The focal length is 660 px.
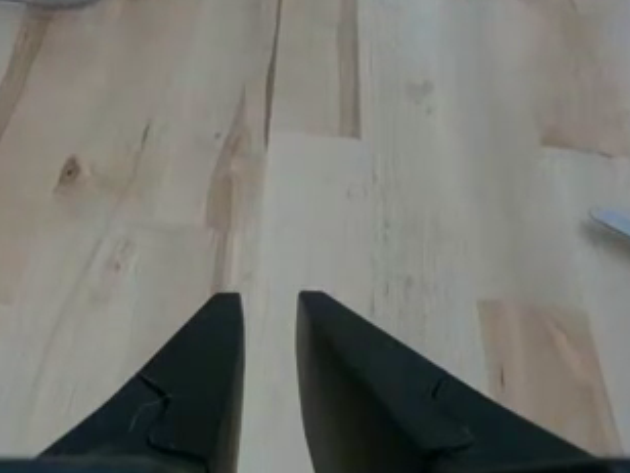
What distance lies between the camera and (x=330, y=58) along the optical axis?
0.349 meters

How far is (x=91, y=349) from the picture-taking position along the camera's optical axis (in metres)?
0.228

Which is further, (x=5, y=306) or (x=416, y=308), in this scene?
(x=416, y=308)

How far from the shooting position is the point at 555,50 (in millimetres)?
385

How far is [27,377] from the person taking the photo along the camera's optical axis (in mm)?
217

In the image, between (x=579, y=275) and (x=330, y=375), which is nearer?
(x=330, y=375)

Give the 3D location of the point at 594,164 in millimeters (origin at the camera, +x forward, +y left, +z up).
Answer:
(332, -129, 34)

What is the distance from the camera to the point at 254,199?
0.926 feet

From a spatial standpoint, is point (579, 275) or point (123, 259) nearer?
point (123, 259)

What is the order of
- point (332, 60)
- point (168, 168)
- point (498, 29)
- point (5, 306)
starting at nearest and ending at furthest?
point (5, 306), point (168, 168), point (332, 60), point (498, 29)

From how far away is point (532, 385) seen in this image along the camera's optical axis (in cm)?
25.5

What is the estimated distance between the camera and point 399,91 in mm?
342

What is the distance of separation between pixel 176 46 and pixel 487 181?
6.58 inches

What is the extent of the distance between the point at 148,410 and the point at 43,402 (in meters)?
0.170

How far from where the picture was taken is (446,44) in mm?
372

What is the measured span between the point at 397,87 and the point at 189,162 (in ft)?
0.392

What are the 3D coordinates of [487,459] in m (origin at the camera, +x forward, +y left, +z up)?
(0.061, -0.015, -0.019)

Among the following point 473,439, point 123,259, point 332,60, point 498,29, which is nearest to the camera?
point 473,439

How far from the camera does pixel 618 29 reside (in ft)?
1.334

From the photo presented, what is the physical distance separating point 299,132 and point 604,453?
174mm

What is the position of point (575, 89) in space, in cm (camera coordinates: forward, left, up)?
(36.6, -13.4, 7.7)

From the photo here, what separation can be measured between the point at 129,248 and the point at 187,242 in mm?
23
